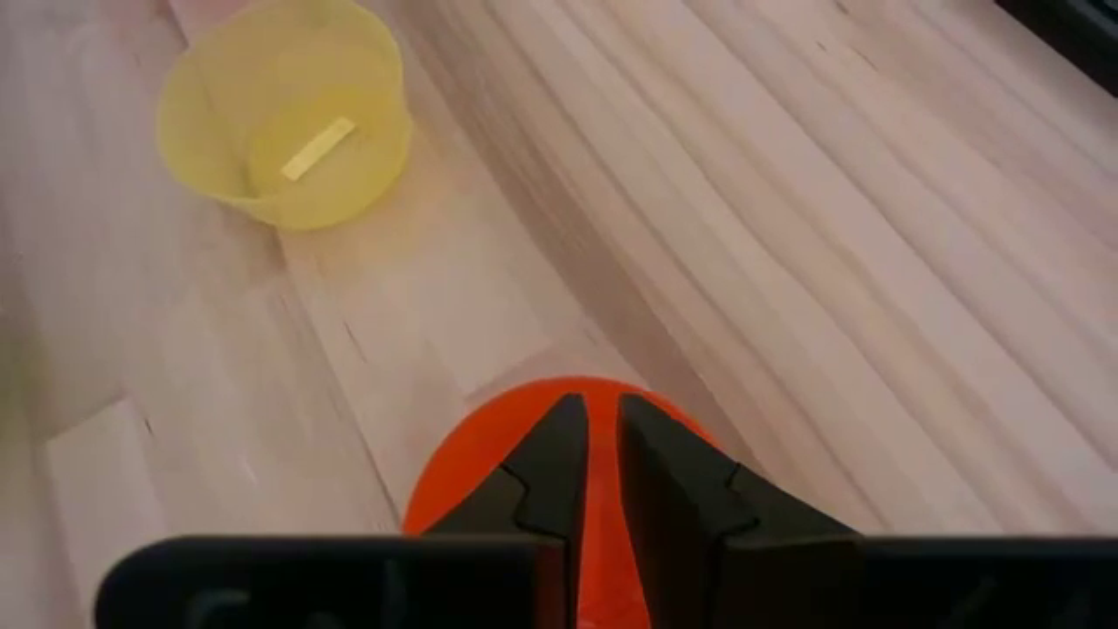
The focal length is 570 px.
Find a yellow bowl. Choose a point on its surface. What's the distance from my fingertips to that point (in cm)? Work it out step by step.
Where the fingertips would meet: at (610, 414), depth ≈ 10.9 cm
Yellow bowl: at (289, 114), depth ≈ 31.5 cm
Ahead = object depth - fingertip depth = 31.5 - 10.9 = 20.6 cm
Right of the fingertips ≈ -15.9 cm
Down from the fingertips ≈ -13.2 cm
Straight-line distance = √(ahead² + right² + down²) = √(20.6² + (-15.9)² + (-13.2)²) = 29.2 cm
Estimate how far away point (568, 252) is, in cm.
27.1
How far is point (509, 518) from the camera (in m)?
0.062
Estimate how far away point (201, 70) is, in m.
0.287
